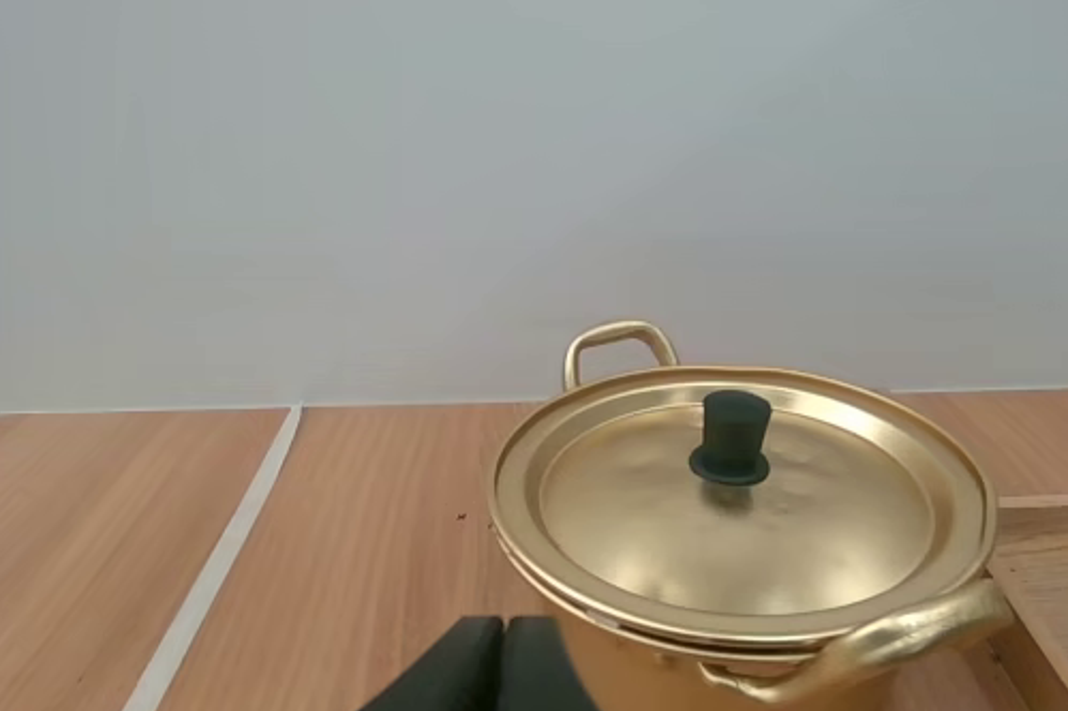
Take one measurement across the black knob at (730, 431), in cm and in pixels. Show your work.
Real size ≈ 3.2 cm
Endpoints: (727, 487), (733, 391)
Apparent size = sqrt((733 - 727)^2 + (487 - 391)^2) = 96 px
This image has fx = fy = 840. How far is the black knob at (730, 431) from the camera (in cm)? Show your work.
Depth = focal length * real size / apparent size = 840 * 3.2 / 96 = 28.0 cm
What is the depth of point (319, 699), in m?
0.297
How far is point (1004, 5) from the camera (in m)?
0.395
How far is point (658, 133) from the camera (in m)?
0.420
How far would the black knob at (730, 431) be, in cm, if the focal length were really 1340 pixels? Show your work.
Depth = focal length * real size / apparent size = 1340 * 3.2 / 96 = 44.7 cm
